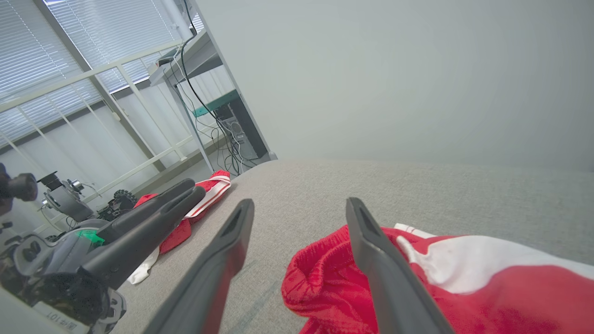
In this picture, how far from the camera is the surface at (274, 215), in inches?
Around 12.6 inches.

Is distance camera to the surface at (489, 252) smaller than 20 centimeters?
yes

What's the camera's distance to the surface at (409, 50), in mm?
Approximately 463 millimeters.

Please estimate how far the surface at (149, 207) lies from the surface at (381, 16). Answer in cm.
I get 54.3 centimeters.

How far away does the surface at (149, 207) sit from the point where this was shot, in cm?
The camera is 19.3 centimeters from the surface at (149, 207).

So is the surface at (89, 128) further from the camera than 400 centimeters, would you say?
no

